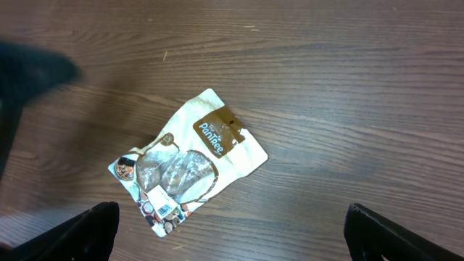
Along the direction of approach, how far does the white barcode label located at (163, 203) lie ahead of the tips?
roughly 22.8 centimetres
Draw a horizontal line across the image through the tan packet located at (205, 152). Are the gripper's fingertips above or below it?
below
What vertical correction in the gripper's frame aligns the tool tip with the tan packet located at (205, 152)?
down by 11.6 centimetres
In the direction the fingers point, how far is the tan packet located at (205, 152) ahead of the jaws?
roughly 25.0 centimetres
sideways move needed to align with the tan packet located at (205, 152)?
left by 4.0 centimetres
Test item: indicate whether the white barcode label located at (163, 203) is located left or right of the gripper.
left
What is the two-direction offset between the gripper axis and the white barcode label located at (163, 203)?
left by 11.1 centimetres and down by 19.9 centimetres
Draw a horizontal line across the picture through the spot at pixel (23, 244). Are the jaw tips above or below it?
above
